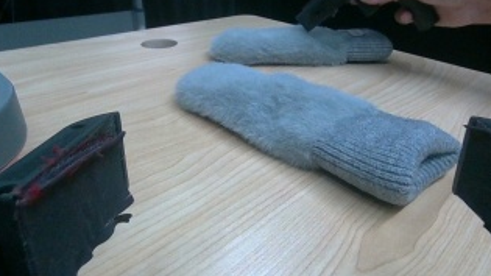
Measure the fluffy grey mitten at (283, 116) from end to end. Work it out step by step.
Physical size ≈ 21.2 cm
Endpoints: (179, 79), (441, 174)
Size in pixels = sqrt((441 - 179)^2 + (174 - 79)^2) = 279 px
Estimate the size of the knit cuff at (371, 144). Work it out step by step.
Physical size ≈ 6.8 cm
Endpoints: (335, 126), (437, 177)
Size in pixels = sqrt((437 - 335)^2 + (177 - 126)^2) = 114 px
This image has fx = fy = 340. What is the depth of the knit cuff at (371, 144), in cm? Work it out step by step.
Distance = focal length * physical size / size in pixels = 340 * 6.8 / 114 = 20.3 cm
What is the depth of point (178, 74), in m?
0.375
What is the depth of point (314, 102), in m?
0.247
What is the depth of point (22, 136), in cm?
10.9
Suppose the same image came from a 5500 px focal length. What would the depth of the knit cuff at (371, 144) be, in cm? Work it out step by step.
Distance = focal length * physical size / size in pixels = 5500 * 6.8 / 114 = 328.1 cm
